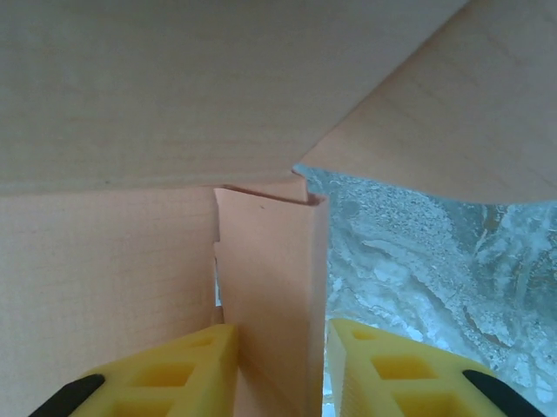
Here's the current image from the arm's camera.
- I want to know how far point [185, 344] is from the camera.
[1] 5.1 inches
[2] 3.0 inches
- [2] 3.0 inches
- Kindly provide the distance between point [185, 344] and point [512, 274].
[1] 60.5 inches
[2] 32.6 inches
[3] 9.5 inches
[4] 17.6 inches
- [3] 9.5 inches
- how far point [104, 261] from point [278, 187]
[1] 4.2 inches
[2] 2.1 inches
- [2] 2.1 inches
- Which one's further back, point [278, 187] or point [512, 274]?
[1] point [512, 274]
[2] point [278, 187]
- [1] point [512, 274]
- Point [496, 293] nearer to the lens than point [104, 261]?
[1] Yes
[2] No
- [2] No
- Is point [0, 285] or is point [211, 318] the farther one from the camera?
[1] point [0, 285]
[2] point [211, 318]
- [2] point [211, 318]
